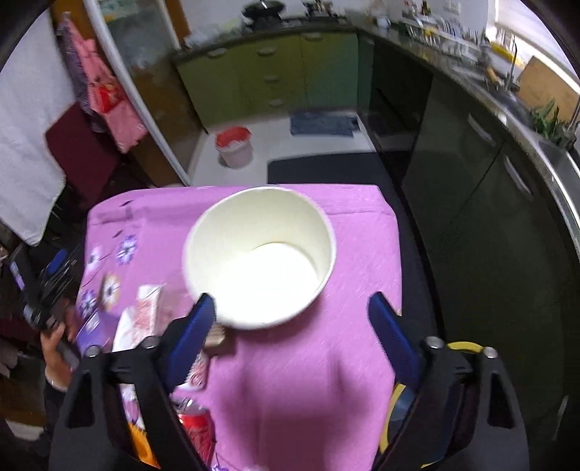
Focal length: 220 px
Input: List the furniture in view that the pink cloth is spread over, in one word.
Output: Table
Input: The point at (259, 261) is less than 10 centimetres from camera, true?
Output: No
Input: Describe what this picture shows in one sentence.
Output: A robot gripper is above a table with a pink cloth, a plain white dish and some packages and cans at the left, with kitchen cabinets and counters behind.
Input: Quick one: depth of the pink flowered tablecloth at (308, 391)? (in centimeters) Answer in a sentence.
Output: From the lens, the pink flowered tablecloth at (308, 391) is about 19.0 centimetres away.
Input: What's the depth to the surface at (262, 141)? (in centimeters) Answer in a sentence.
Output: The surface at (262, 141) appears at a camera distance of 152.2 centimetres.
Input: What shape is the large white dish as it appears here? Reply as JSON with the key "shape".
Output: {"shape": "oval"}
